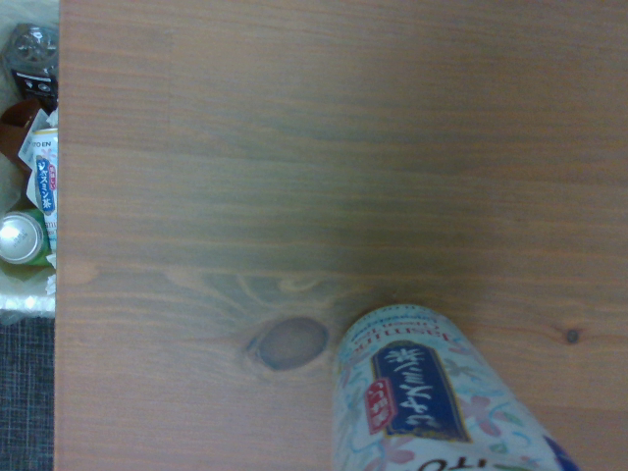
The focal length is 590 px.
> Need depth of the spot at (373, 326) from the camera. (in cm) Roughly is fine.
22 centimetres
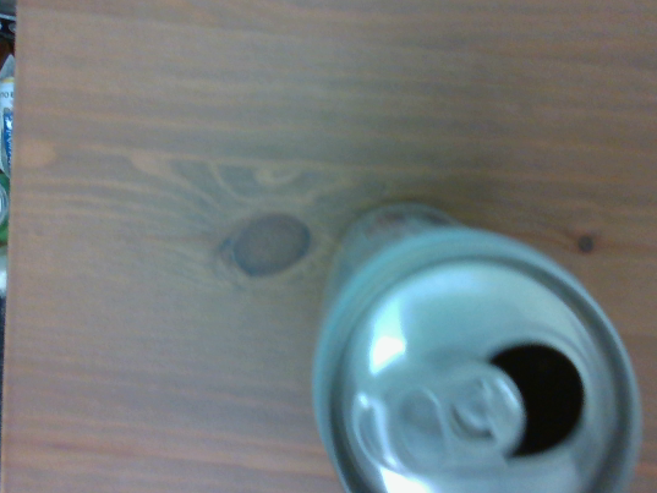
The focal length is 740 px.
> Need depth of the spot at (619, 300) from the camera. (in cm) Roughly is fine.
27 centimetres
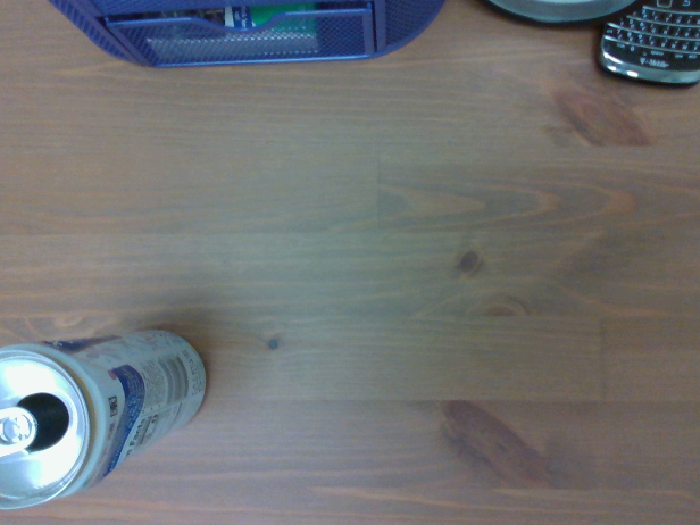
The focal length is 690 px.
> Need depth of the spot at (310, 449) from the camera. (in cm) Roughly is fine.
37 centimetres
